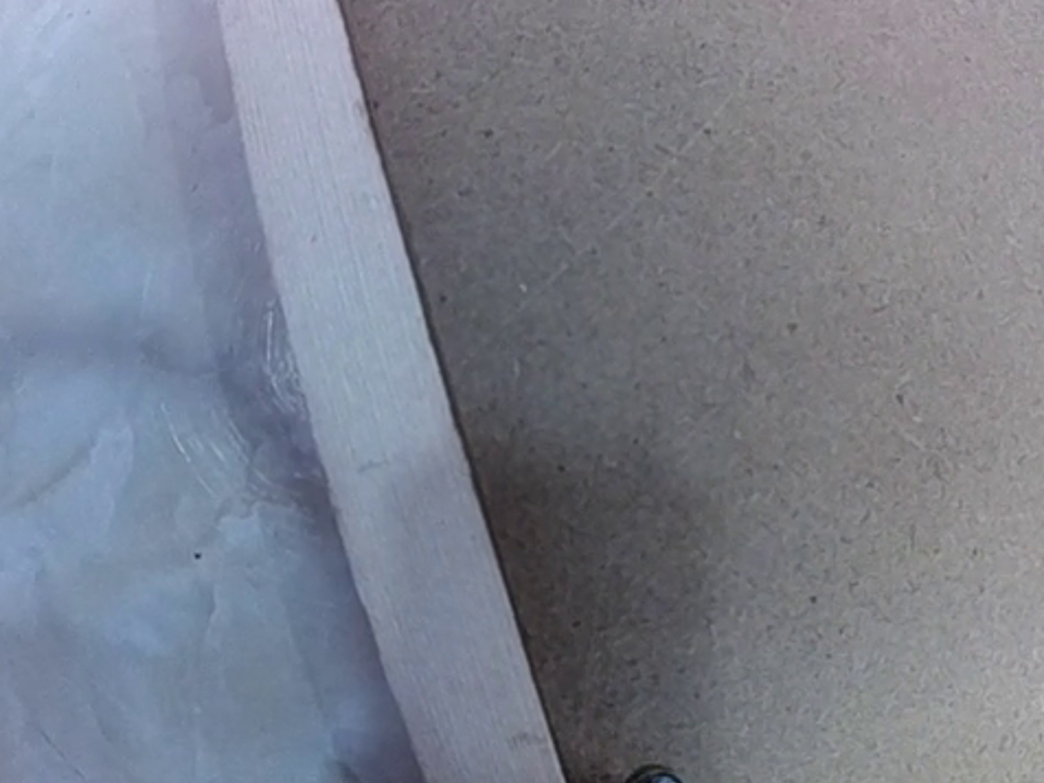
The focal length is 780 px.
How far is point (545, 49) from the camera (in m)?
0.101
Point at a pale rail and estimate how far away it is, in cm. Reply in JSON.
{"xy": [376, 435], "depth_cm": 9.5}
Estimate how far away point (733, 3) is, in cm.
10.3
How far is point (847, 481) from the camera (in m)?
0.103
